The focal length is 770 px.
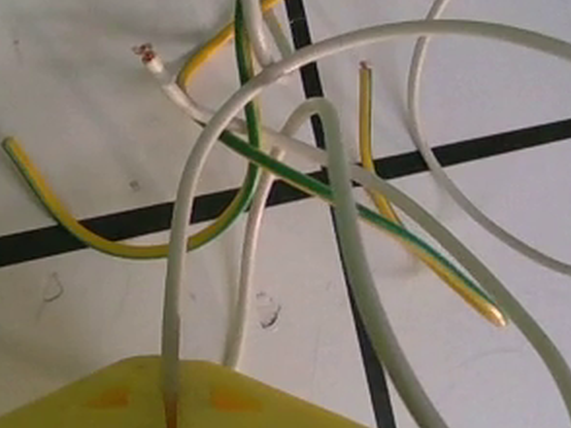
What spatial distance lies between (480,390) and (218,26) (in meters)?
0.080

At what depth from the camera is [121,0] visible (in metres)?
0.111

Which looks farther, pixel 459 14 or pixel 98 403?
pixel 459 14

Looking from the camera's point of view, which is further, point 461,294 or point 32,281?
point 461,294

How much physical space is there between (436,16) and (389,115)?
0.024m

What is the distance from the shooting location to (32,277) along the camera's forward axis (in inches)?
3.96

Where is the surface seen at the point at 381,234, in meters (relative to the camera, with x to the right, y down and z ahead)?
(0.016, 0.003, 0.138)

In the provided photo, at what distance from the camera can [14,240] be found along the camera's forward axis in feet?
0.326

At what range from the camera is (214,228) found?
0.116m

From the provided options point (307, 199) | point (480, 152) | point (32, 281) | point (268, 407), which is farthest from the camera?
point (480, 152)

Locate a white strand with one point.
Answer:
(173, 234)

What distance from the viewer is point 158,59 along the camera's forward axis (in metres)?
0.114

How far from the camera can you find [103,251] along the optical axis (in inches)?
4.18

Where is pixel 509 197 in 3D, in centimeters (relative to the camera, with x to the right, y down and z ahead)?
(4.2, -0.4, 15.8)

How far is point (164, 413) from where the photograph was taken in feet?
0.259

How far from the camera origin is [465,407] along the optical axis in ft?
0.477

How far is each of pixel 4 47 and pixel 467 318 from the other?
9.4cm

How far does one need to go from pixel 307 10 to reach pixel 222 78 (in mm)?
23
